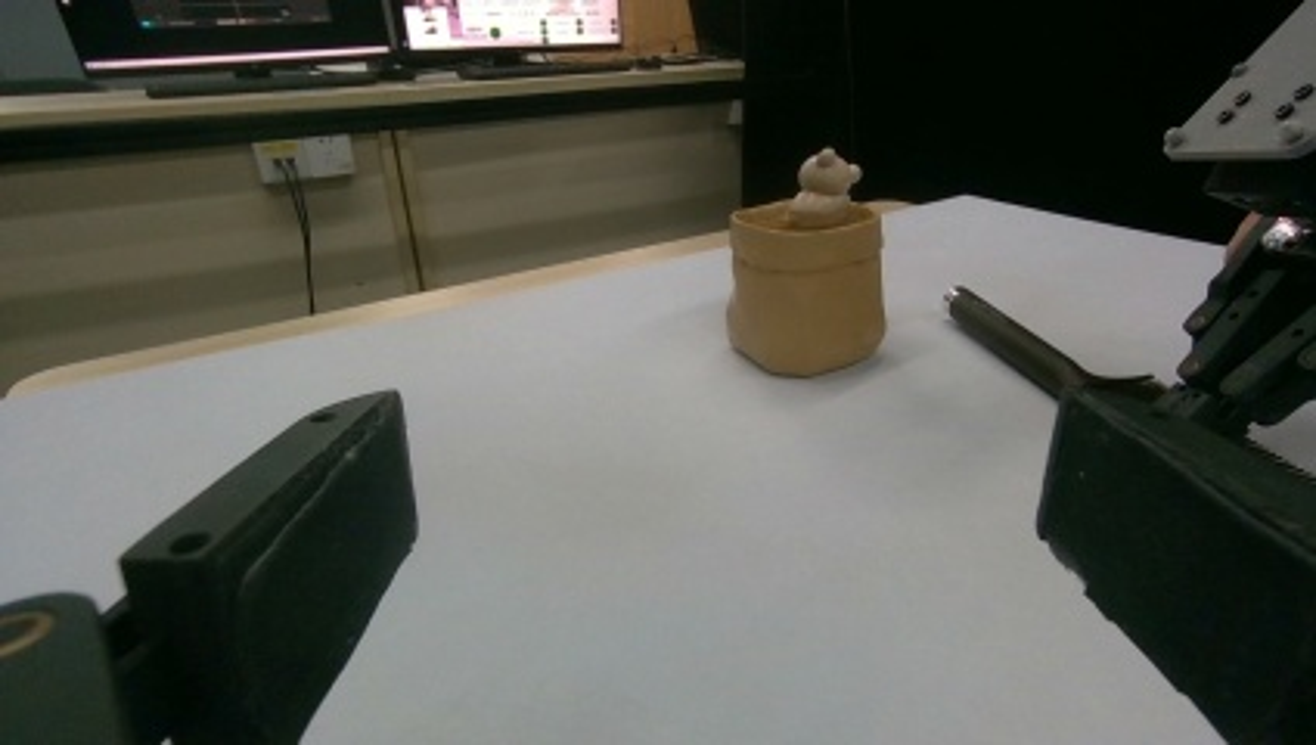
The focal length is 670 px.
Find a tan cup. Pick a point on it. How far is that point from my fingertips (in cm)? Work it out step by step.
Where the fingertips would meet: pixel (720, 412), depth ≈ 11.2 cm
Tan cup: pixel (805, 315), depth ≈ 32.8 cm
Ahead = object depth − fingertip depth = 32.8 − 11.2 = 21.6 cm
Right of the fingertips ≈ 6.2 cm
Down from the fingertips ≈ -3.5 cm
Distance = √(ahead² + right² + down²) = √(21.6² + 6.2² + (-3.5)²) = 22.7 cm
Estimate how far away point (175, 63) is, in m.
1.445
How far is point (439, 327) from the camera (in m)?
0.419
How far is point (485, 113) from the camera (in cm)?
140.4
